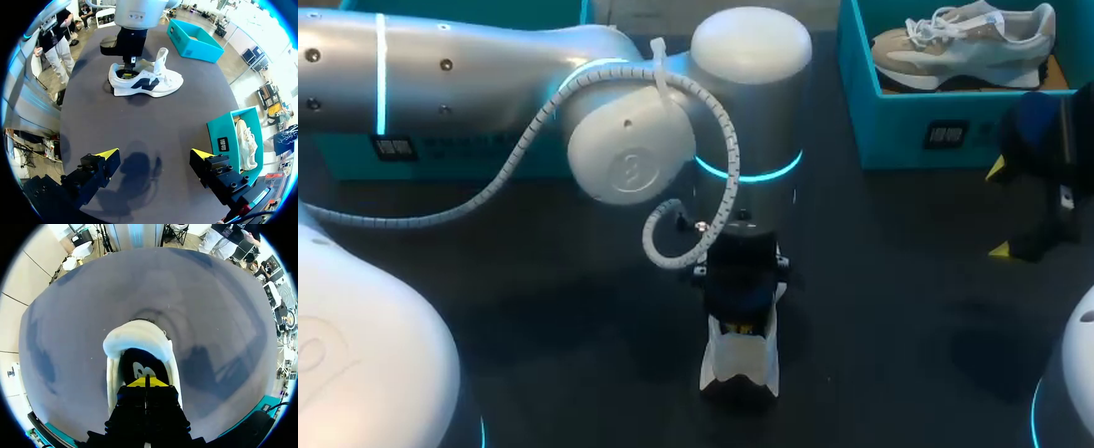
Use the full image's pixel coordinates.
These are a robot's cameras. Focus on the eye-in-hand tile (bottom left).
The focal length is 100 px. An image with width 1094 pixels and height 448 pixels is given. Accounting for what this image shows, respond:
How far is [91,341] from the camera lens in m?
0.176

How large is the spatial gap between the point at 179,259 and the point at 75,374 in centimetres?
39.2

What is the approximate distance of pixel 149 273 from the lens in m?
0.193

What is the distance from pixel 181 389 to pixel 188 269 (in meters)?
0.283

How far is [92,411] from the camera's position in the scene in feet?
0.514

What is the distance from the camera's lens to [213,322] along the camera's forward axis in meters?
0.178

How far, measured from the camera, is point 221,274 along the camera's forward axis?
19.7cm

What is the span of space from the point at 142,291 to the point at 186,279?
10.9cm

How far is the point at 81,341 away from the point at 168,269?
262 mm

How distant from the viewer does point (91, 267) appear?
0.201 m

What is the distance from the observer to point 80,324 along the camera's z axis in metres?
0.180

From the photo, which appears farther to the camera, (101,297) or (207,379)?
(101,297)

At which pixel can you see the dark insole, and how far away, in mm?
[138,368], 108 mm

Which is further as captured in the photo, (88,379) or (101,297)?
(101,297)

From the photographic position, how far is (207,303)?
0.183 m

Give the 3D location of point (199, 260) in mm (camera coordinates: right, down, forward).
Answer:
(159, -240, 202)

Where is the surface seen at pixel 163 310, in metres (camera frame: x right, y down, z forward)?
(0.029, -0.052, 0.181)
